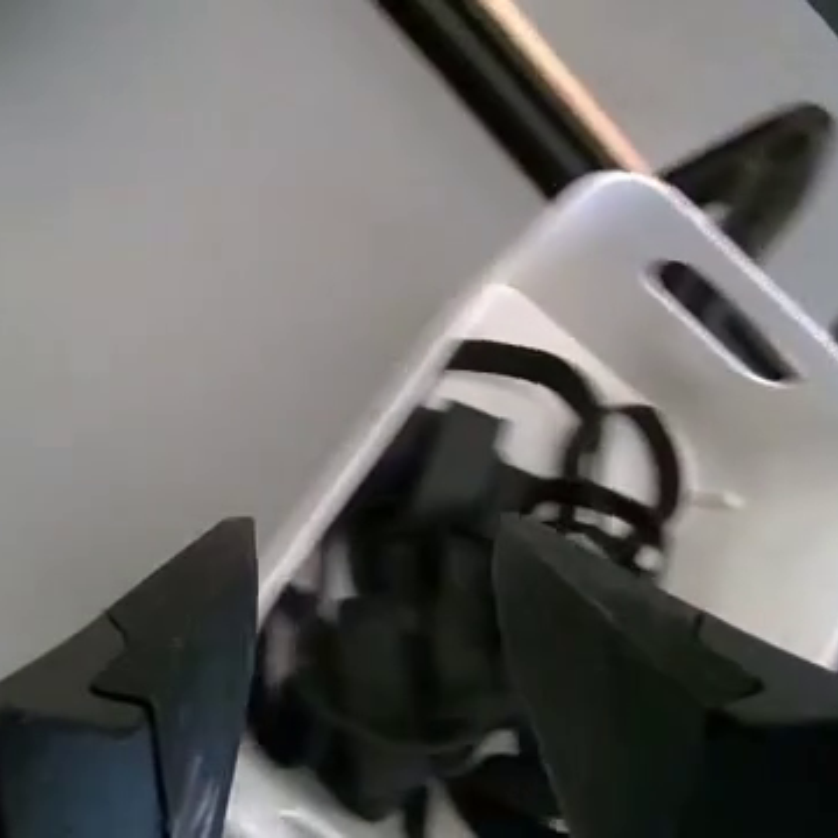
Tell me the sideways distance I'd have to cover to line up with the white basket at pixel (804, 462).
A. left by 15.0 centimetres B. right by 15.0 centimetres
B
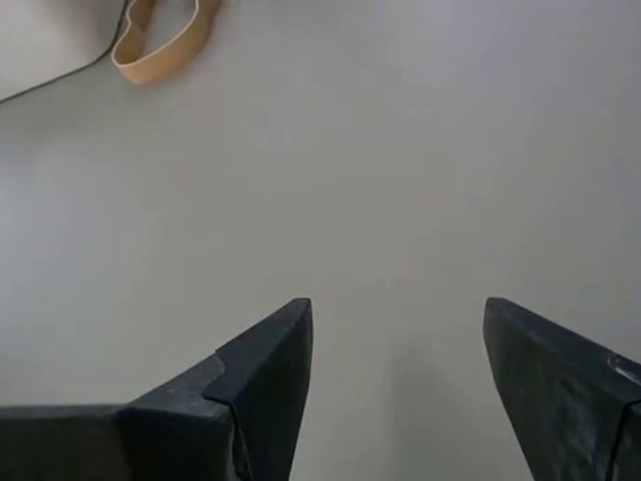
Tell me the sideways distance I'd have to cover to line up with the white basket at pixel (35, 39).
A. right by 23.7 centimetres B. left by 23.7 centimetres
B
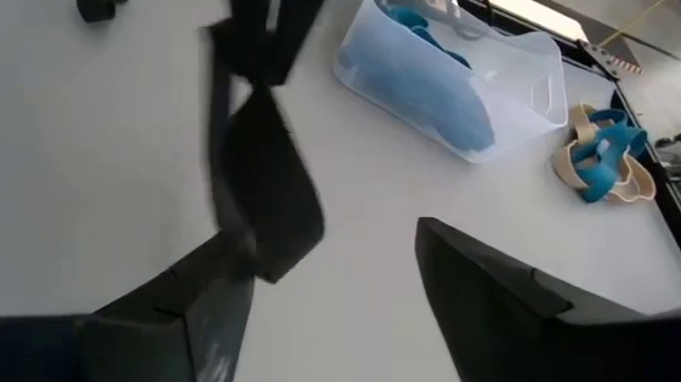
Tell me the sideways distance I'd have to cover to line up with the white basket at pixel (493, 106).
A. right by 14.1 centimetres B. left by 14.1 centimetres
A
